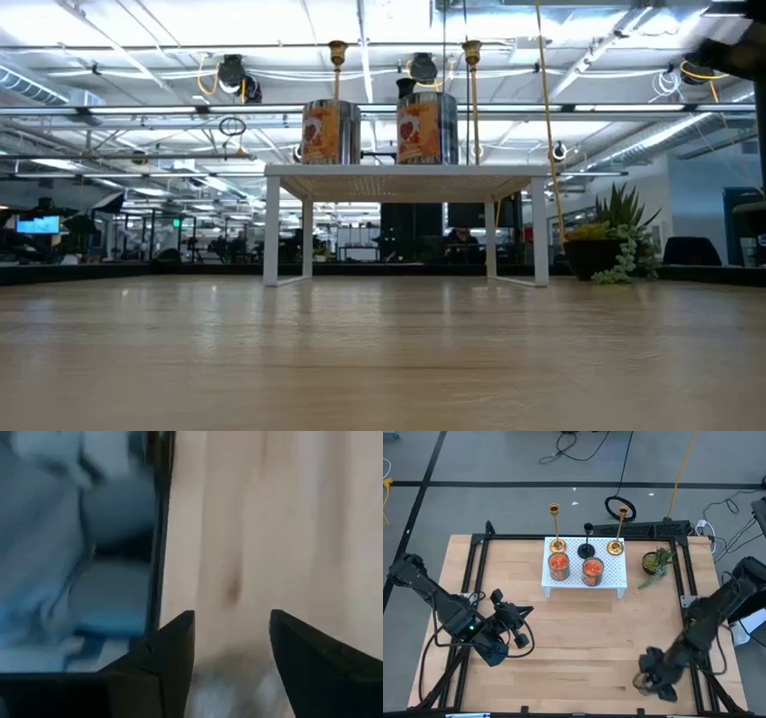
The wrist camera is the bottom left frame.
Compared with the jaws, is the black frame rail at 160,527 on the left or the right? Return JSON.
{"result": "left"}
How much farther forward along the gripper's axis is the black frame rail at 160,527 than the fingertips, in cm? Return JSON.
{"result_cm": 21.2}
